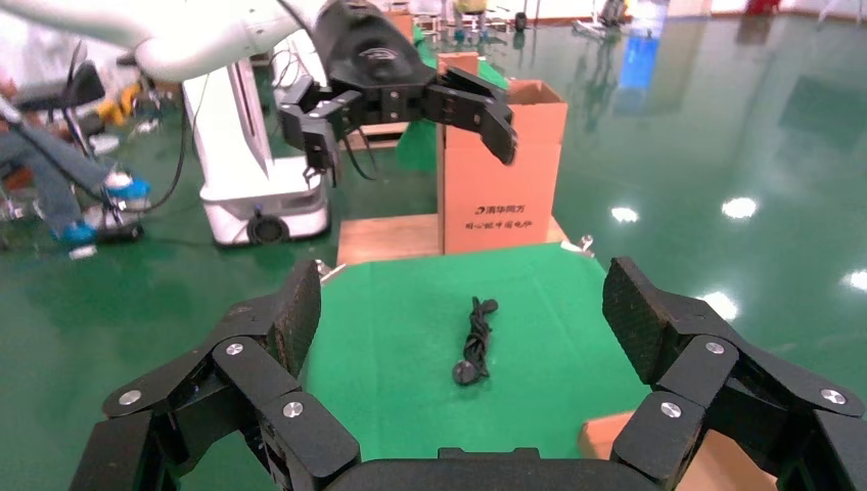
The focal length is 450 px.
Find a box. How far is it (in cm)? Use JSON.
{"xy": [495, 196], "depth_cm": 158.2}
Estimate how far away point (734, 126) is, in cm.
301.5
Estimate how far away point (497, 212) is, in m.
1.621
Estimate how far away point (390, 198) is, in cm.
248.1
